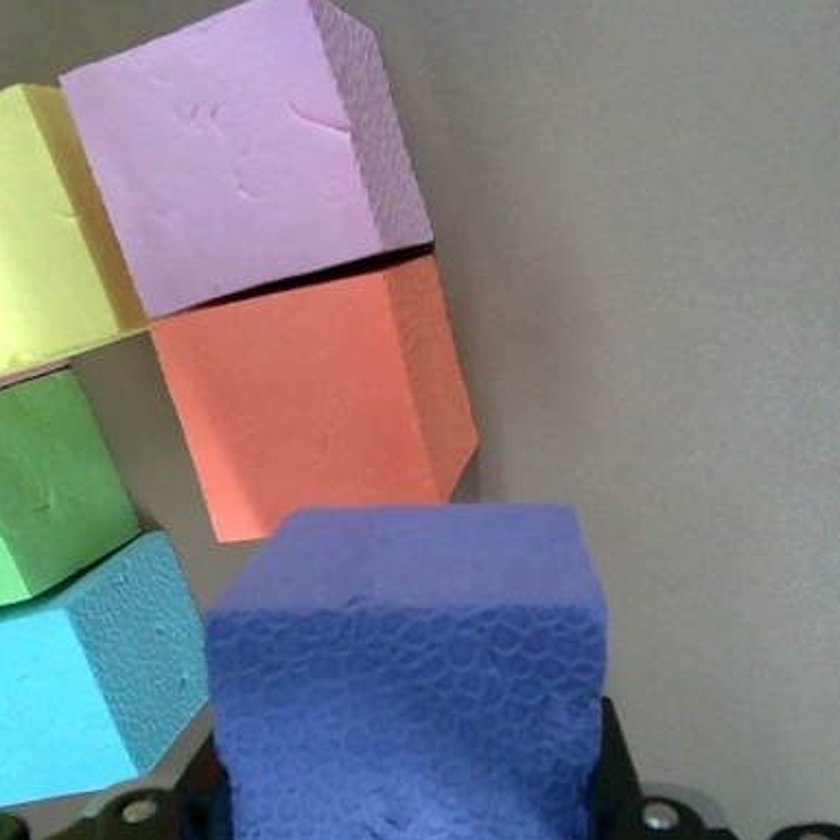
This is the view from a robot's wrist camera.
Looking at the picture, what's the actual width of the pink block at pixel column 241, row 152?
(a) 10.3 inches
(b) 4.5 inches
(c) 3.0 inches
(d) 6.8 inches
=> (c)
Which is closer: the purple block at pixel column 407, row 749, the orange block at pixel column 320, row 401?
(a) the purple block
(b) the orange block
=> (a)
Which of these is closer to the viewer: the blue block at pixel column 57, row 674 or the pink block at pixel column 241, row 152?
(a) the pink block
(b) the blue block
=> (a)
